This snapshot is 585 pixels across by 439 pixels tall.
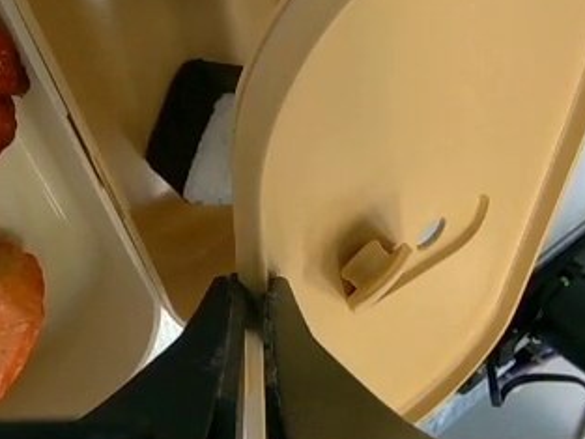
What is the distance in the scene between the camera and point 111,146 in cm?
23.0

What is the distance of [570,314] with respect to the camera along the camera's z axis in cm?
54.1

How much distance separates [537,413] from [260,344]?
2.345ft

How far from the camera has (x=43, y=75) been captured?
15.6cm

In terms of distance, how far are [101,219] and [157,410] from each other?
13.3 centimetres

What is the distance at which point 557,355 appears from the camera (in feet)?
1.922

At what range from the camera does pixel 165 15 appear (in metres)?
0.217

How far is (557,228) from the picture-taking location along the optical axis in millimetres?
542

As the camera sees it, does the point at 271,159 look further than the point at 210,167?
No

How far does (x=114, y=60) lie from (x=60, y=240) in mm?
60

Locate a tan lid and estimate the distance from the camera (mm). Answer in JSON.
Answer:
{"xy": [460, 103], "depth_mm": 150}

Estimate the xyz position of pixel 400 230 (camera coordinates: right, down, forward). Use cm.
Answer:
(2.4, 0.2, 16.8)

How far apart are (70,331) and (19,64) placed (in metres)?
0.113

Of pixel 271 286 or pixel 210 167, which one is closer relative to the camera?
pixel 271 286

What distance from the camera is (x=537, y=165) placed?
0.191 metres

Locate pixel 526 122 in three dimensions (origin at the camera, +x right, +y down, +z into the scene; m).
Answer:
(0.054, -0.023, 0.172)

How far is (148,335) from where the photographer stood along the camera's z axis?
0.231 m

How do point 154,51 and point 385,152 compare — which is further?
point 154,51
